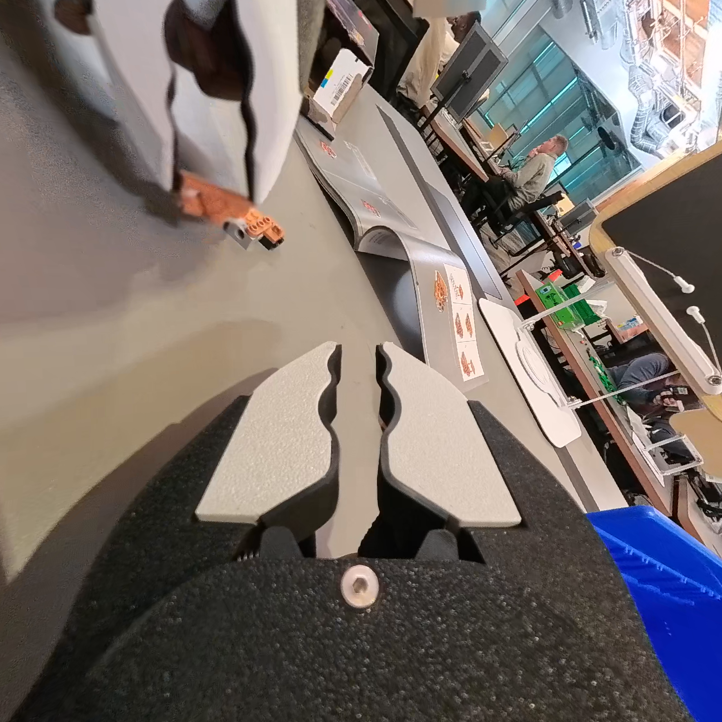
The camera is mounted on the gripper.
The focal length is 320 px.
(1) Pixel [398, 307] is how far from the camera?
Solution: 11.7 inches.
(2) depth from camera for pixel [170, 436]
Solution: 4.9 inches.
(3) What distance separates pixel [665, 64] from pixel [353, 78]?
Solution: 268.0 inches.
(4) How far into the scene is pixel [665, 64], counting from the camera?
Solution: 171.1 inches.
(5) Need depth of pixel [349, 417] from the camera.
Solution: 7.5 inches.
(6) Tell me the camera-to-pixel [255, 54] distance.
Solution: 5.6 inches.
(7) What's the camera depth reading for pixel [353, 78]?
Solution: 14.9 inches.
